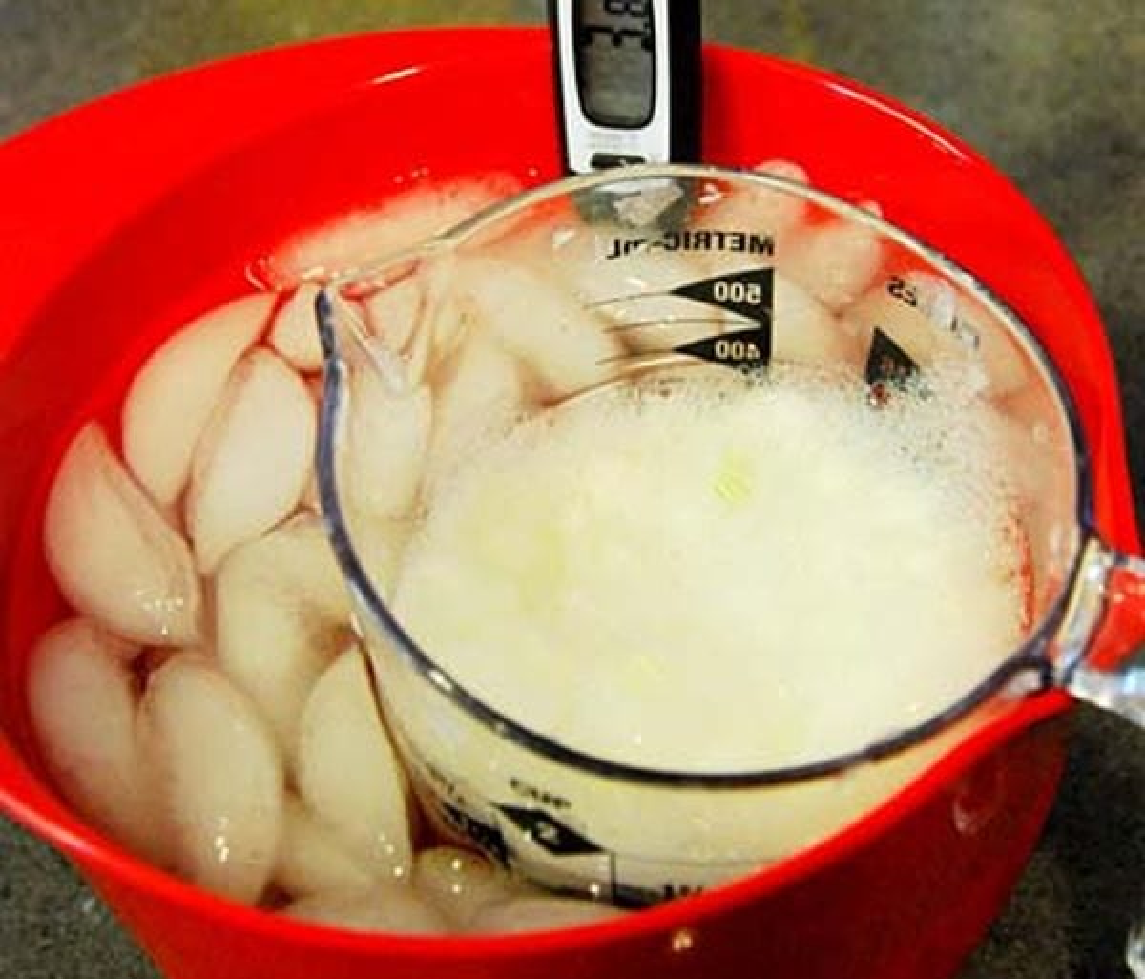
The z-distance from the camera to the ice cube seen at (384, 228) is 23.3 inches.
